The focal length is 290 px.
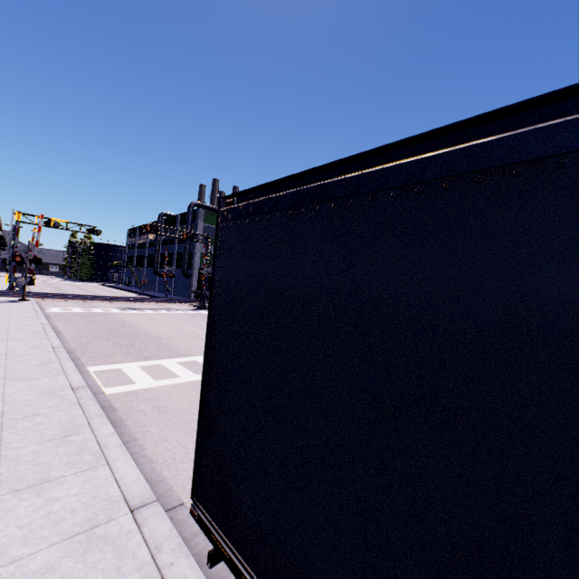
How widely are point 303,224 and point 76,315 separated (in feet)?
81.9

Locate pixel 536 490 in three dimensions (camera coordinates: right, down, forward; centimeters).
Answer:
(83, 67, 97)

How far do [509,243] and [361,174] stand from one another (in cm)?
78

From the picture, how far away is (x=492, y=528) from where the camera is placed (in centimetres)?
105

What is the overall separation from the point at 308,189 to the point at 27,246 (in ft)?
106

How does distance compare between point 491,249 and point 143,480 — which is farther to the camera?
point 143,480

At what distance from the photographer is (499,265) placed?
1086mm

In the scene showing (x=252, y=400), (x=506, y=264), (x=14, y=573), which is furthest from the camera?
(x=14, y=573)

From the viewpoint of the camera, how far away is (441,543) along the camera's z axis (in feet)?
3.82

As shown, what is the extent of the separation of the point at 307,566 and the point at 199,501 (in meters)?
1.29

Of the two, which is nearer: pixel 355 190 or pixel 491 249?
pixel 491 249

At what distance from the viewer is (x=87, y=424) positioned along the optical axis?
5.73 metres

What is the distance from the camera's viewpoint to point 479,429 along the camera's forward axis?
3.60 feet

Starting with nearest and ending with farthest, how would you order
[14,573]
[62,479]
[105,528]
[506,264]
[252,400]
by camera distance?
1. [506,264]
2. [252,400]
3. [14,573]
4. [105,528]
5. [62,479]

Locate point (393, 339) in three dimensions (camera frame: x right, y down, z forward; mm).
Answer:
(488, 237, 1365)

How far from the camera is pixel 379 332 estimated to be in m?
1.42

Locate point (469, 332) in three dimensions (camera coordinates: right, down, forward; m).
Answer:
(0.71, 0.17, 1.14)

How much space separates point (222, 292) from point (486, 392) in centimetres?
196

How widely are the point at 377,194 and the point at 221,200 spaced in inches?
61.8

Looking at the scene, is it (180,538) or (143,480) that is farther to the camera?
(143,480)

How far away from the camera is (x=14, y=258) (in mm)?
24062

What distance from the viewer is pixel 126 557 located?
10.2 ft

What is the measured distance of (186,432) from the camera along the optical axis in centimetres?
629
